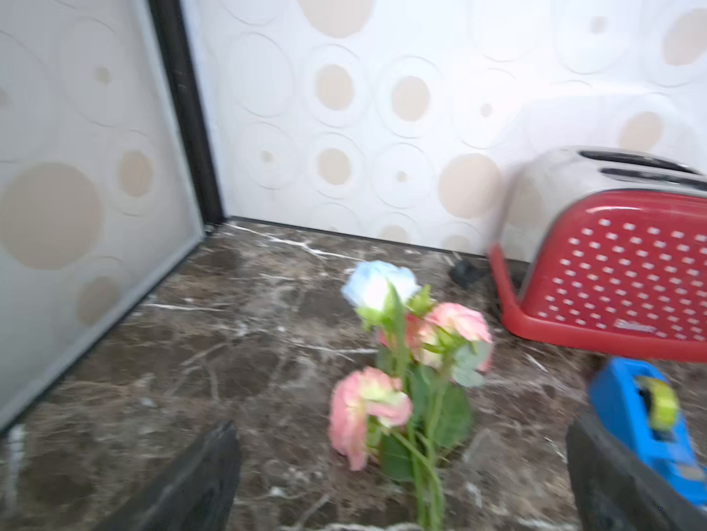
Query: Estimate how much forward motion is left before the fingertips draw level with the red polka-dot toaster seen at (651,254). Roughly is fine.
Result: 24 cm from the fingertips.
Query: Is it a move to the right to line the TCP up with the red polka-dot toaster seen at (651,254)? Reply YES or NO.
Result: YES
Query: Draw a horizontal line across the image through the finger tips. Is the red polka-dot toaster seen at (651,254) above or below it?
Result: In the image, the red polka-dot toaster seen at (651,254) is above the finger tips.
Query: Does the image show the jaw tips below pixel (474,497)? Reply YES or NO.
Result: NO.
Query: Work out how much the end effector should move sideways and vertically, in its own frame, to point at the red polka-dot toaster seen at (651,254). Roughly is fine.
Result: Move 25 cm right and 7 cm down.
